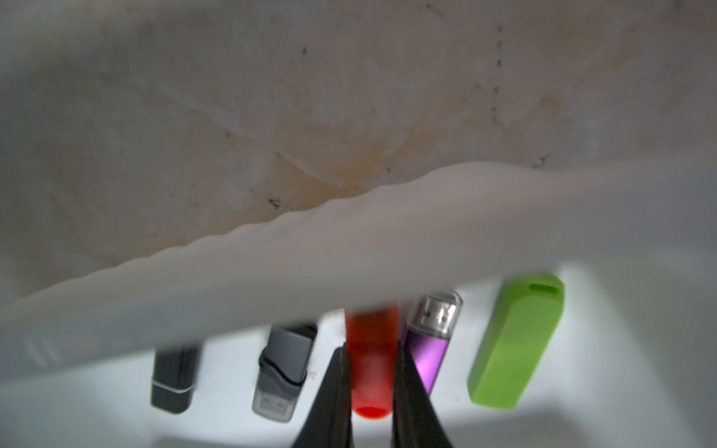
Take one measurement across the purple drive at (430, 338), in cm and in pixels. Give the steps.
Real span ≈ 1.7 cm
Edges: (406, 330), (448, 345)
Span in pixels = √((448 - 406)² + (345 - 330)²) = 45 px
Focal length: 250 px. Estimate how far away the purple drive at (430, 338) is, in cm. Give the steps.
Distance = focal length × real span / span in pixels = 250 × 1.7 / 45 = 9.4 cm
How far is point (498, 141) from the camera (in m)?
0.08
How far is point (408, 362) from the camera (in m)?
0.08
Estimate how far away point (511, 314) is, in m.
0.09
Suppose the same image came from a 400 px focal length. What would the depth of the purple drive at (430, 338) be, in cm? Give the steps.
Distance = focal length × real span / span in pixels = 400 × 1.7 / 45 = 15.1 cm
